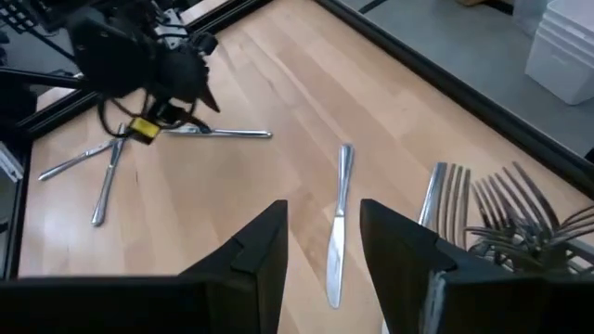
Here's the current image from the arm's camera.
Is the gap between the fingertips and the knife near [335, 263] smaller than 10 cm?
No
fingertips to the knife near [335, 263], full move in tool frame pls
Right by 3.5 cm / down by 17.4 cm / forward by 19.3 cm
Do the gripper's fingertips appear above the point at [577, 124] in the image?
No
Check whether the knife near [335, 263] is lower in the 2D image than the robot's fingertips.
Yes
